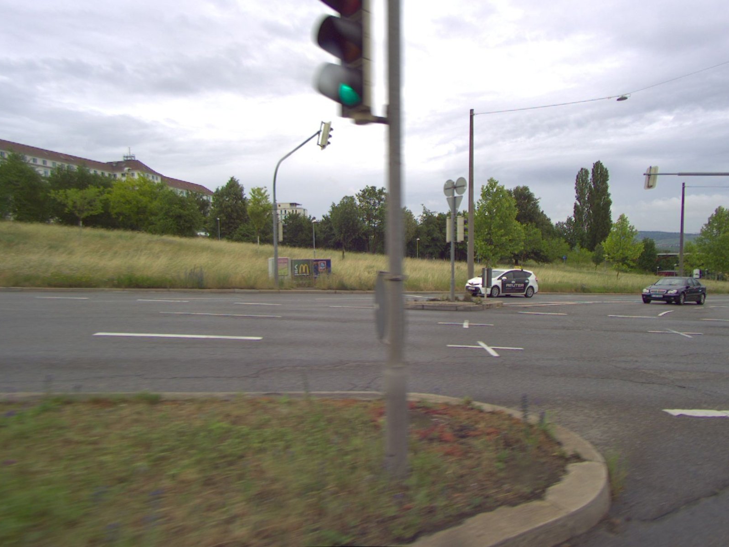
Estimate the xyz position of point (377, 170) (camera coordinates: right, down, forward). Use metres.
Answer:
(0.08, -0.62, 2.83)

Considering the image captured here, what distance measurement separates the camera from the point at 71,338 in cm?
704

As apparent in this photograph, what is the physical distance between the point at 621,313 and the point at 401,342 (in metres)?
14.5

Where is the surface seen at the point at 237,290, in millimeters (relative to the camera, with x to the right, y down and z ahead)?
(-5584, 703, 19517)

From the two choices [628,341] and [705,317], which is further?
[705,317]

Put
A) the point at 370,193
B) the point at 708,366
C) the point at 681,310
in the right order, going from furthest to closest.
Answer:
1. the point at 370,193
2. the point at 681,310
3. the point at 708,366

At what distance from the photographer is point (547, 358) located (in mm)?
7553

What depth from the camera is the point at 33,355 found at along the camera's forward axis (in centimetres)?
595

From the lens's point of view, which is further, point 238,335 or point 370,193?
point 370,193

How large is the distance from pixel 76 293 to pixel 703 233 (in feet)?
278

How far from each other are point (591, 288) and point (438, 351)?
32.6 m

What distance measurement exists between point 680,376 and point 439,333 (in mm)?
4080

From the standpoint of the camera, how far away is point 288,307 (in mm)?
12639

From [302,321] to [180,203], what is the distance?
4779cm

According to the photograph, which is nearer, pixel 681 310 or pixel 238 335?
pixel 238 335

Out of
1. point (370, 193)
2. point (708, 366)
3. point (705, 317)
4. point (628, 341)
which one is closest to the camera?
point (708, 366)

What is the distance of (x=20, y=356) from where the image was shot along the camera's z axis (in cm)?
592

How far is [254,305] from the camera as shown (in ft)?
42.0

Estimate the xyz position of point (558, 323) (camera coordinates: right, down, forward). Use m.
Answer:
(5.03, 1.26, 11.72)

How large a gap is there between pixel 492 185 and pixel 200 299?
28122 mm

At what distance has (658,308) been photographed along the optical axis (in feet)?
57.0

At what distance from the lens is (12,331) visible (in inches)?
290

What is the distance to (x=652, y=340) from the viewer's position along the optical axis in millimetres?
9887
